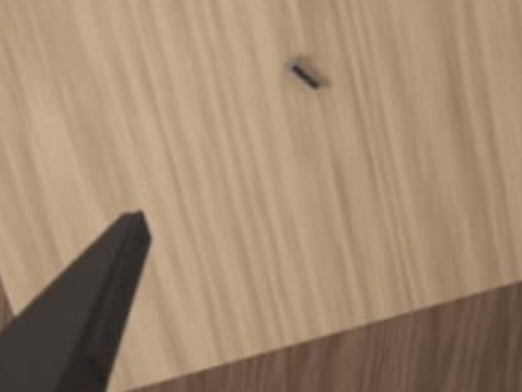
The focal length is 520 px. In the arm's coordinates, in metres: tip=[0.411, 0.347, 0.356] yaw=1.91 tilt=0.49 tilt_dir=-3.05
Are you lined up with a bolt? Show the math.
Bolt: at (300, 73)
Where the gripper would land: (285, 87)
Offset right in the image ≈ 0.010 m
Offset up in the image ≈ 0.010 m
Image right, in the arm's axes = (cos(yaw), sin(yaw)) = (cos(1.91), sin(1.91)) = (-0.333, 0.943)
Image up, in the arm's axes = (-sin(yaw), cos(yaw)) = (-0.943, -0.333)
Move = offset right × image right + offset up × image up = 0.010 × (-0.333, 0.943) + 0.010 × (-0.943, -0.333) = (-0.013, 0.006) m
Goal = tip + move = (0.411, 0.347) + (-0.013, 0.006) = (0.398, 0.353) m
Length of the move = √((-0.013)² + 0.006²) = 0.014 m
Lined up (within 0.02 m)? 0.014 < 0.02, so yes
